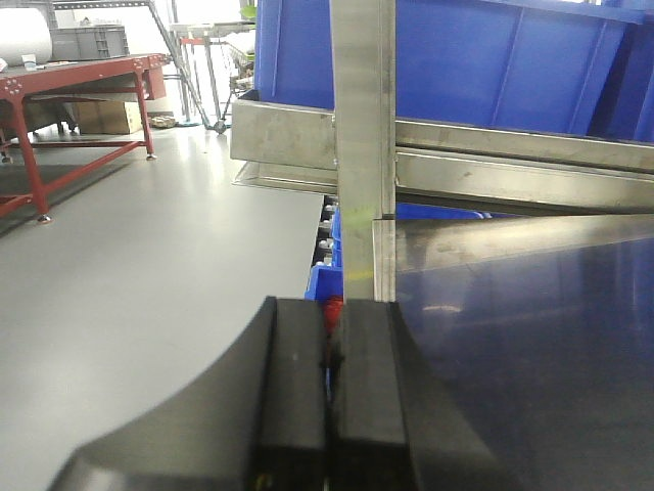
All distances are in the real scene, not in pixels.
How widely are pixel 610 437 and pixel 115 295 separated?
1728 millimetres

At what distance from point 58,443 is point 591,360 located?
1339 millimetres

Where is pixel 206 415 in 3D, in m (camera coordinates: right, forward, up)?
(-0.016, 0.073, -0.028)

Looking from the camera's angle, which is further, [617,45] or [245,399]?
[617,45]

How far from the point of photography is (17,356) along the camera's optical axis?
154.8 cm

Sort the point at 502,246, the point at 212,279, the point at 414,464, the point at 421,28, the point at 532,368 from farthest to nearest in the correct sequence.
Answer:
the point at 212,279, the point at 421,28, the point at 502,246, the point at 532,368, the point at 414,464

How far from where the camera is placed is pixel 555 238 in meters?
0.511

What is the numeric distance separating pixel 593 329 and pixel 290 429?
345mm

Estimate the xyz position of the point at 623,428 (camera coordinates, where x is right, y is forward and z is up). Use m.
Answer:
(0.164, 0.269, -0.109)

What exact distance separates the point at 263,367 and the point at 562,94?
0.662 meters

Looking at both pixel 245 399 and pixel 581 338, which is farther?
pixel 581 338

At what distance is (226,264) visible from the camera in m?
2.057

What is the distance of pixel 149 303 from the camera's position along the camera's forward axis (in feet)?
5.693

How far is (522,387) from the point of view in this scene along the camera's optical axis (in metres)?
0.300

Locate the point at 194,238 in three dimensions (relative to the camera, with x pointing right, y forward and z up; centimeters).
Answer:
(-53.0, 221.6, -7.0)

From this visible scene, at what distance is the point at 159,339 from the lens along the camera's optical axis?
1586 millimetres

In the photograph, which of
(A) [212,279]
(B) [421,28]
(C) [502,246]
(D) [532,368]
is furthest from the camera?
(A) [212,279]

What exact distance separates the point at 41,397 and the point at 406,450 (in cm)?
156.6

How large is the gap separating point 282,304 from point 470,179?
0.484m

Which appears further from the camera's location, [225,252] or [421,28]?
[225,252]

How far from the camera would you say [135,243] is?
2118mm

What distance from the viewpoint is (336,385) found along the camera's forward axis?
0.287 feet

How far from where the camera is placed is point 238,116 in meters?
0.594
